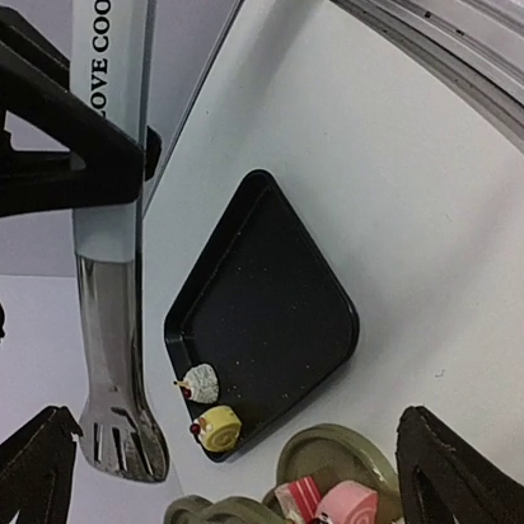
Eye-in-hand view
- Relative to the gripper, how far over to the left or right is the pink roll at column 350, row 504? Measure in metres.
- 0.096 m to the right.
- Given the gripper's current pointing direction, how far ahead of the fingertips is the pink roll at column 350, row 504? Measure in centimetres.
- Around 11.0 cm.
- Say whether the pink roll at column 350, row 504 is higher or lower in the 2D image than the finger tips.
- Lower.
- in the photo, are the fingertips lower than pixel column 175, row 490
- No.
